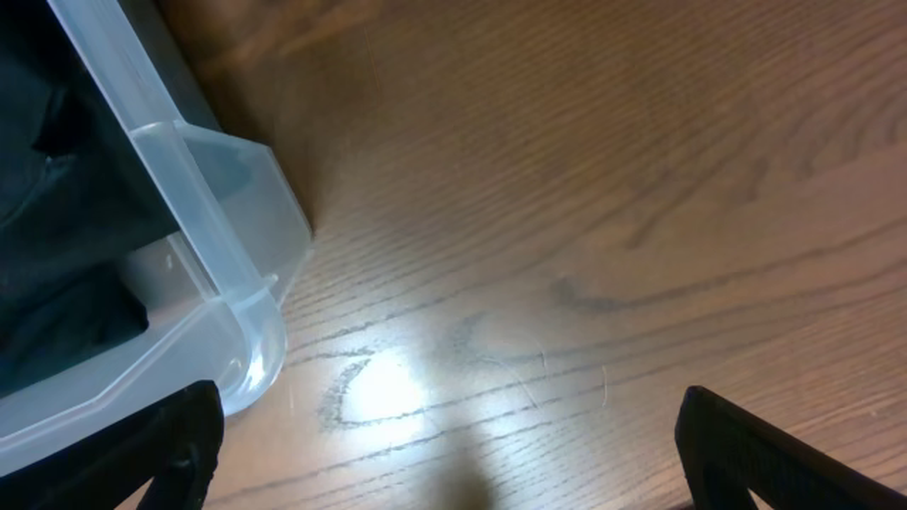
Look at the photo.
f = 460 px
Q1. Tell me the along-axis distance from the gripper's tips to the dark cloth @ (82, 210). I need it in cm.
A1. About 11.3 cm.

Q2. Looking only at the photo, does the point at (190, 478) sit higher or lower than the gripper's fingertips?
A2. The point at (190, 478) is lower in the photo.

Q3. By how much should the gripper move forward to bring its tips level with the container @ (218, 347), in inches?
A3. Roughly 6.4 in ahead of the tips.

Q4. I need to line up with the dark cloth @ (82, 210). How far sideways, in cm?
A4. Something like 15.9 cm to the left.

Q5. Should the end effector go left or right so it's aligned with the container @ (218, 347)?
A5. Should be left.

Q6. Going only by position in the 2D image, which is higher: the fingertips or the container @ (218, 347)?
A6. In the 2D image, the container @ (218, 347) appears higher than the fingertips.

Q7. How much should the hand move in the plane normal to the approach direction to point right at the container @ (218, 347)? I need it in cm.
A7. The gripper should go 14.4 cm to the left and 10.1 cm down.

